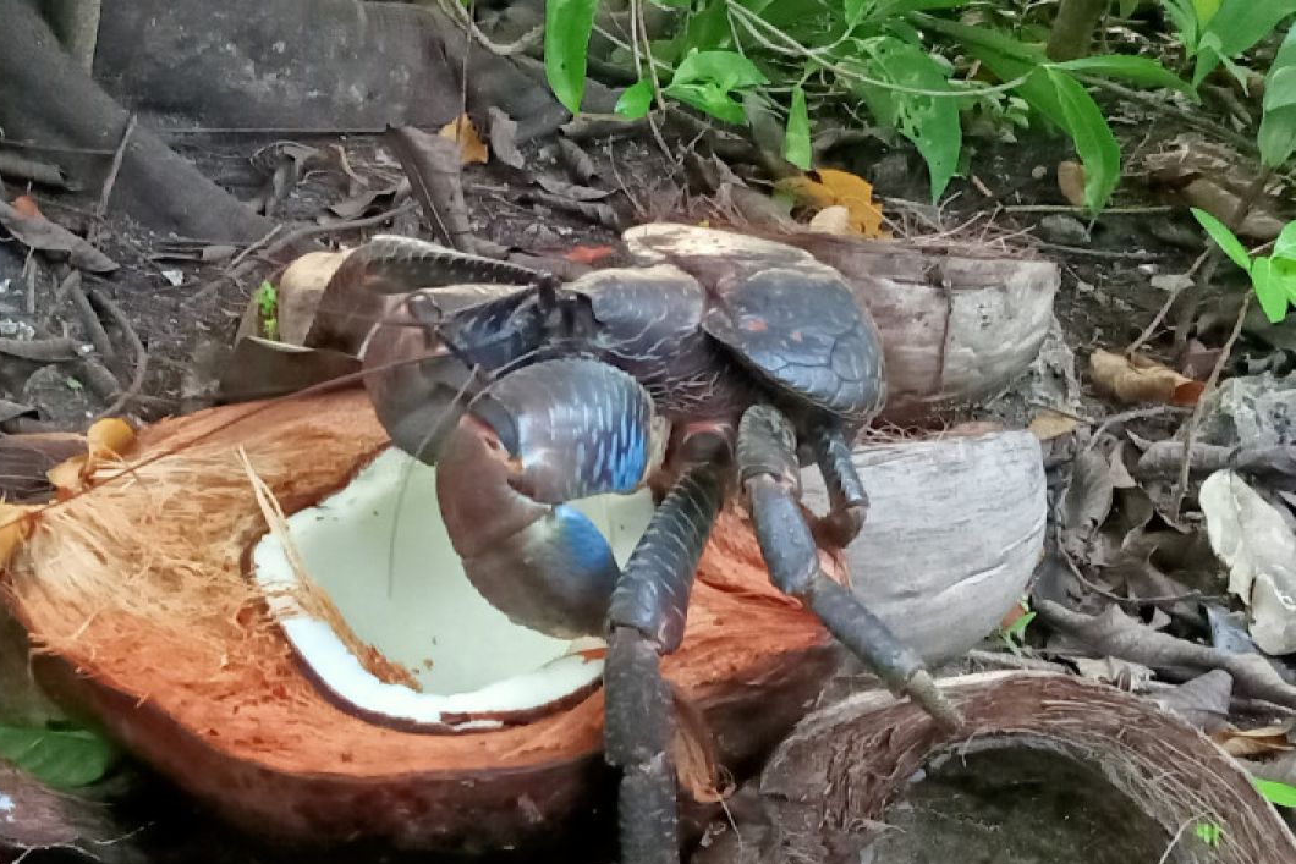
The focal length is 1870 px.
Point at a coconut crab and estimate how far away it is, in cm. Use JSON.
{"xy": [624, 424], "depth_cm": 54.9}
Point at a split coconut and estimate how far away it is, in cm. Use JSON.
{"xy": [358, 638], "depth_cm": 61.2}
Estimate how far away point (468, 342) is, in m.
0.553
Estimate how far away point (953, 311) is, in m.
0.691
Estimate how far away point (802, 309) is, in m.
0.609
